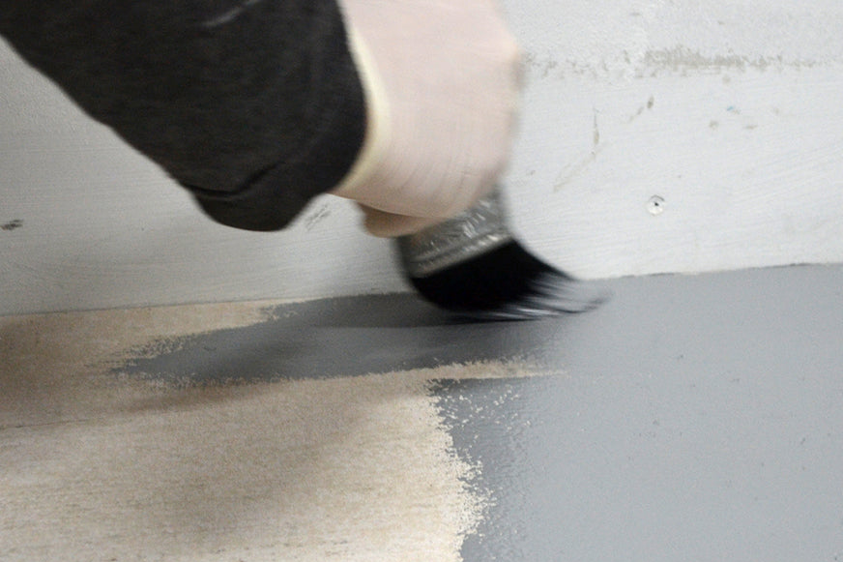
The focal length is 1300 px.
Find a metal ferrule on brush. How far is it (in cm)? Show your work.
Location: (456, 238)
Opposite edges: (403, 264), (504, 215)
Apparent size = sqrt((504 - 403)^2 + (264 - 215)^2) = 112 px
Actual size ≈ 5.4 cm
Distance from the camera = focal length * actual size / apparent size = 1300 * 5.4 / 112 = 62.7 cm
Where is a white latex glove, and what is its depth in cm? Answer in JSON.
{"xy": [429, 101], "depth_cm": 47.3}
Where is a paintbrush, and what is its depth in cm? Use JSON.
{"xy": [479, 238], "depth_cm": 63.1}
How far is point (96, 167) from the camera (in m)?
0.686
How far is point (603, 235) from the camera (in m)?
0.720
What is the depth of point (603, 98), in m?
0.689
